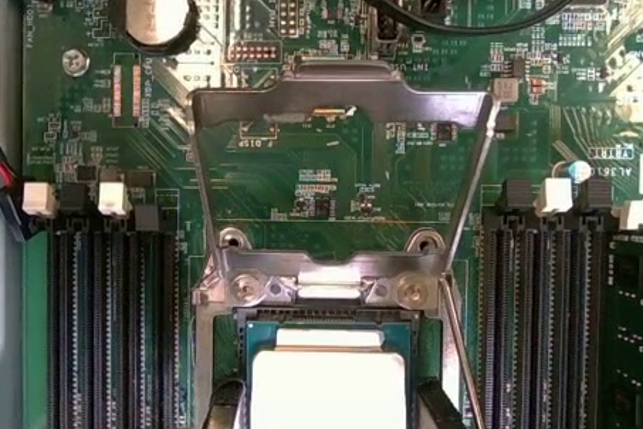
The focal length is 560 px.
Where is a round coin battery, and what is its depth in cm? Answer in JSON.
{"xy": [156, 10], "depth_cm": 15.9}
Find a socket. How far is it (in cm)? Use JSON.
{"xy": [327, 317], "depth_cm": 15.8}
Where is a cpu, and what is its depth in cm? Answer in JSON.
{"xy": [328, 425], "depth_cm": 15.6}
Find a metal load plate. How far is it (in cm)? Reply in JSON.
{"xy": [339, 91], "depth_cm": 10.7}
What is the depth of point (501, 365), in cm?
15.9
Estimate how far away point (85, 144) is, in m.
0.166
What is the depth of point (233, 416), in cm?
12.8
